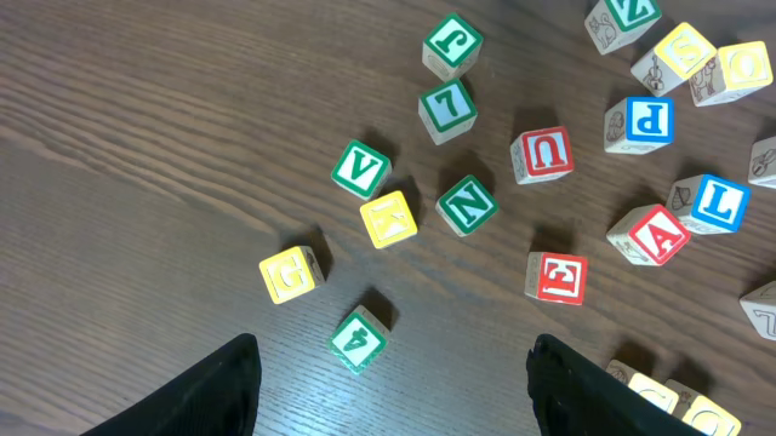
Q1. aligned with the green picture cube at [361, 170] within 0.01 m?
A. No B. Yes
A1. A.

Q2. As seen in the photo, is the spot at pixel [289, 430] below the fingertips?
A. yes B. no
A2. A.

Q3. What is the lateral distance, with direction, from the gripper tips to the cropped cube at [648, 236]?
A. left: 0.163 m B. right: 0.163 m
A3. B.

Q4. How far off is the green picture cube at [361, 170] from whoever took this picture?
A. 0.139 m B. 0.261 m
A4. B.

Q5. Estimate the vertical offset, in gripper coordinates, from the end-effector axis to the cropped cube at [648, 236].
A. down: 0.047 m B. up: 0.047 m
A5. A.

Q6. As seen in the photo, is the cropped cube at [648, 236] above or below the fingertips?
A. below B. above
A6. B.

